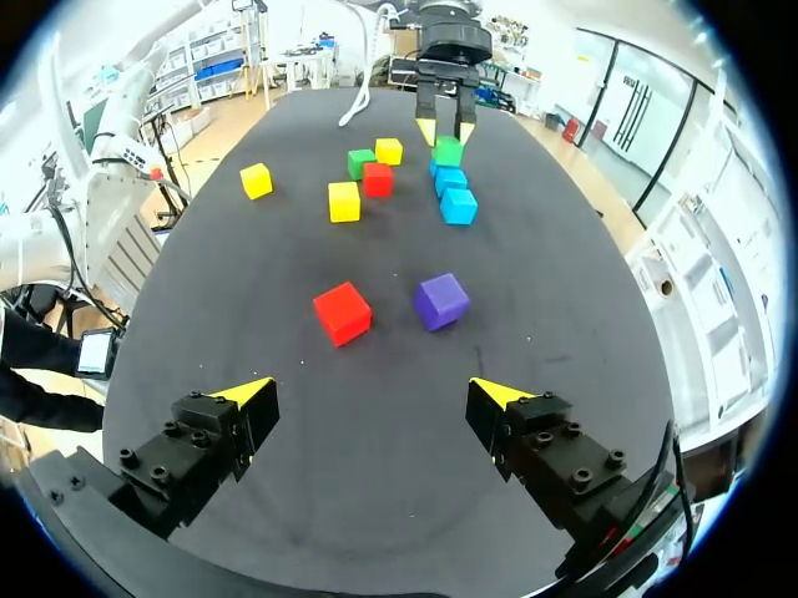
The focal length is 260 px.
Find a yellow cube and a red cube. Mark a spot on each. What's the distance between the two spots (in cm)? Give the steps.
Yellow cube: at (344, 196), depth ≈ 24.6 cm
Red cube: at (342, 310), depth ≈ 17.7 cm
Difference across the image ≈ 10.7 cm
Depth difference = 24.6 - 17.7 = 6.9 cm
Distance = sqrt(difference across the image^2 + depth difference^2) = sqrt(10.7^2 + 6.9^2) = 12.7 cm
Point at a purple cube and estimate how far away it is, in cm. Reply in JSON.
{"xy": [442, 299], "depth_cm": 18.7}
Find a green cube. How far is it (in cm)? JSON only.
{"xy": [362, 156], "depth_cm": 29.7}
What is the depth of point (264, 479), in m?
0.133
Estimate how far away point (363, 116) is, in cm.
45.3
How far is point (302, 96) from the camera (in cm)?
54.3
